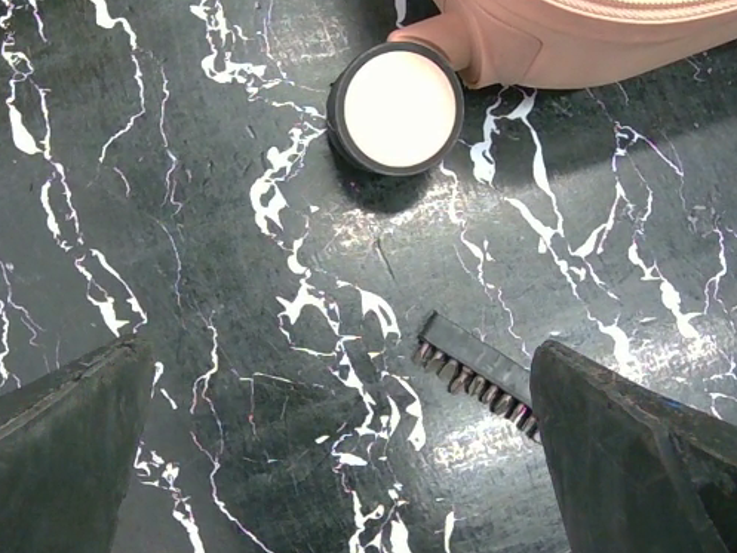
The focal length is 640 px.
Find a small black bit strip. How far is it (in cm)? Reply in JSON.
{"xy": [479, 372], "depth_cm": 29.4}
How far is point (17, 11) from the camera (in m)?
0.318
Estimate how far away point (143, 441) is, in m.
0.297
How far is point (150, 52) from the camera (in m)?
0.317
